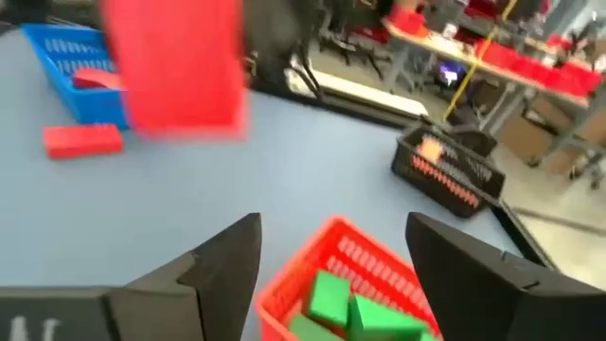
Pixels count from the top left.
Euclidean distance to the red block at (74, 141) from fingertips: 12 inches
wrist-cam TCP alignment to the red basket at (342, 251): right by 1 inch and down by 4 inches
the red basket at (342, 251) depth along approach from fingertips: 5 inches
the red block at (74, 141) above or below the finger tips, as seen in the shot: above
